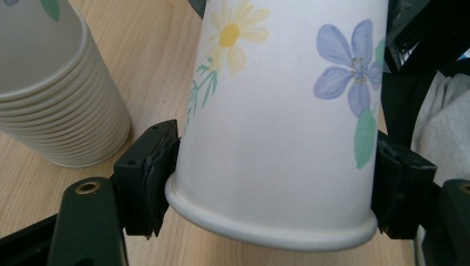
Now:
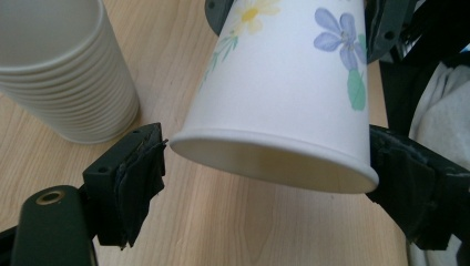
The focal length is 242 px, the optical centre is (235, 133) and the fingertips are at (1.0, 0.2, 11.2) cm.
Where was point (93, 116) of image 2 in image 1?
[82, 139]
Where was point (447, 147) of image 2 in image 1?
[451, 161]
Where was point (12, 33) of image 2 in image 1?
out of view
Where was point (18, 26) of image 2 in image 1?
out of view
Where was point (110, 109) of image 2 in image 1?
[100, 130]
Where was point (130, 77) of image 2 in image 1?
[120, 97]
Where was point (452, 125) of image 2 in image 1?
[455, 137]
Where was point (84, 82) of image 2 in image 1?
[70, 105]
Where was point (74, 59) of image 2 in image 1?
[56, 83]
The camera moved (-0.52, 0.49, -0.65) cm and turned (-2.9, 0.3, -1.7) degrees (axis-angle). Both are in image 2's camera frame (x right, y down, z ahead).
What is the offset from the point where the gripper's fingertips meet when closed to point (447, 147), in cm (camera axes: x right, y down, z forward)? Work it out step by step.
Match in image 1: (451, 161)
Lens distortion: small
Corrected for the turn = (451, 161) rotated by (2.9, -0.3, 1.7) degrees = (447, 155)
Shift in y = 155 - 147 = 8 px, too small to triangulate
Depth ~ 20.3 cm
Right of the camera ~ 18.1 cm
Down from the camera ~ 1.3 cm
From the fingertips = (right, down, depth) - fingertips = (18.1, 1.3, 20.3) - (1.0, 0.2, 11.2) = (17.1, 1.1, 9.1) cm
Between the fingers? no
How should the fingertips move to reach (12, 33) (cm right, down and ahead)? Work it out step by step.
Match in image 1: out of view, so can't triangulate
Depth ~ 9.8 cm
Right of the camera = (x - centre x) * depth / focal length = (12 - 235) * 9.8 / 242 = -9.0 cm
Down from the camera = (y - centre y) * depth / focal length = (33 - 133) * 9.8 / 242 = -4.0 cm
From the fingertips = (right, down, depth) - fingertips = (-9.0, -4.0, 9.8) - (1.0, 0.2, 11.2) = (-10.0, -4.2, -1.4) cm
Between the fingers? no
